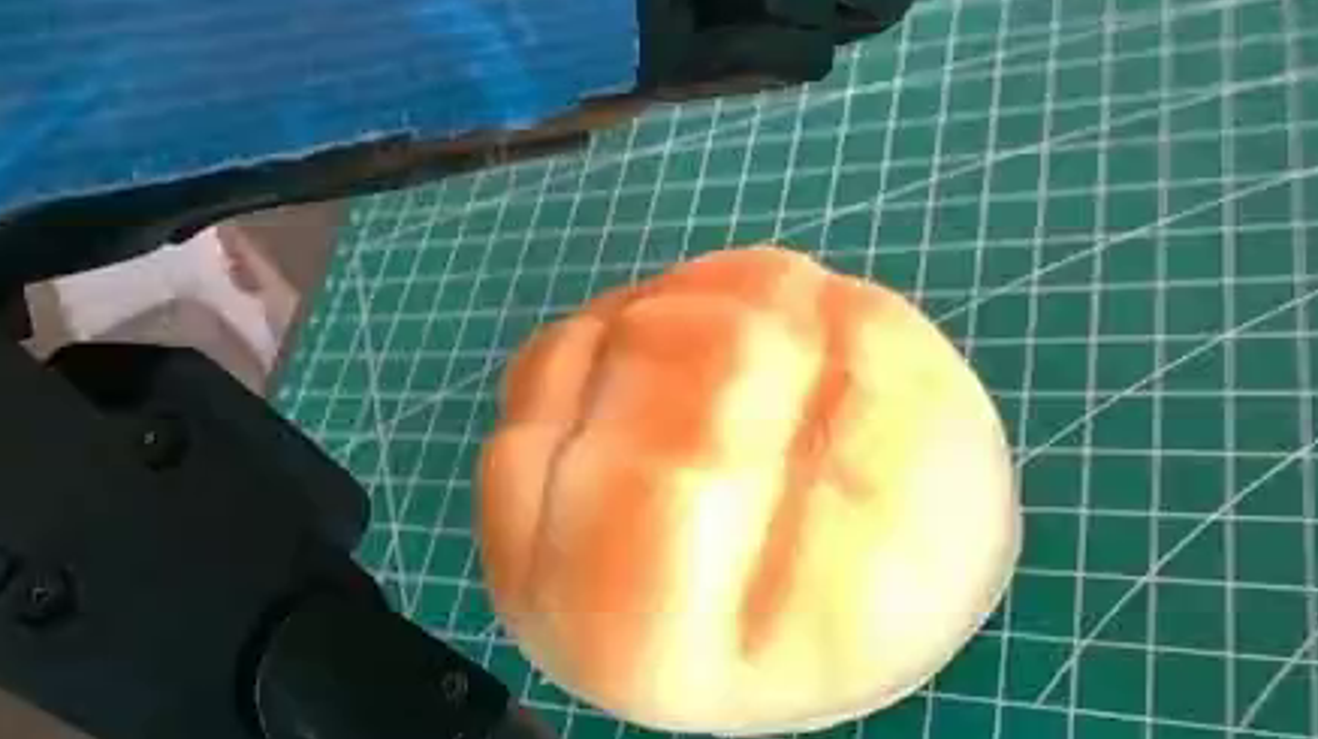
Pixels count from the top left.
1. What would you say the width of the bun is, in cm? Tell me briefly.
Probably around 7.5 centimeters.
